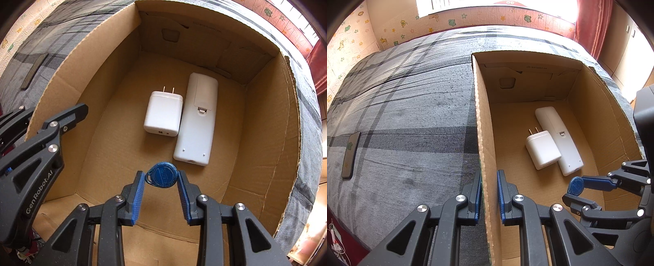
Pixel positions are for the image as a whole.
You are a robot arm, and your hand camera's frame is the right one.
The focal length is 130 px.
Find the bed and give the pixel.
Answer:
(408,122)

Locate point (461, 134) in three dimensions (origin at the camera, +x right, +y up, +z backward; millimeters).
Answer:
(-47, 12, -220)

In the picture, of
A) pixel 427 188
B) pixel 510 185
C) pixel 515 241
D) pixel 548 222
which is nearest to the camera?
pixel 548 222

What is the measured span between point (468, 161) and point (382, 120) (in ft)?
0.899

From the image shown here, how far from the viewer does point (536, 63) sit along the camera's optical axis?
0.173 metres

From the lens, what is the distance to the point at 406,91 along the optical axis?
30.1 centimetres

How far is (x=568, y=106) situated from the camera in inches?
9.64

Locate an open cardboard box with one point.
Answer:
(609, 130)

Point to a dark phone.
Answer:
(350, 154)

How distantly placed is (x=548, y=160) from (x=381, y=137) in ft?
1.150

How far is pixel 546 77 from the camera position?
0.657ft

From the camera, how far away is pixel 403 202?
0.519 ft

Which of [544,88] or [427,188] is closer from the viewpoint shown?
[427,188]

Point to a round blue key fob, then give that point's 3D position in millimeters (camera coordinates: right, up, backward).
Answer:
(575, 185), at (113, -57, -129)

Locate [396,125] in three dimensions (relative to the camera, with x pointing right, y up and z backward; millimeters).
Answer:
(-217, 37, -238)

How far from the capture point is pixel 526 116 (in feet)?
0.761

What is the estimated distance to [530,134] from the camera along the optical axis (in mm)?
214

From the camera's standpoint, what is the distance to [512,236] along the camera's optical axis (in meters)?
0.138

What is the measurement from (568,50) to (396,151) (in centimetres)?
87.3

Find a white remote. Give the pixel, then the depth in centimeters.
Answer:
(560, 139), 18.7 centimeters

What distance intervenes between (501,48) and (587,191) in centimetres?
52.6

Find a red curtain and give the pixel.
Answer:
(593, 24)

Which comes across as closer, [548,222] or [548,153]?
[548,222]
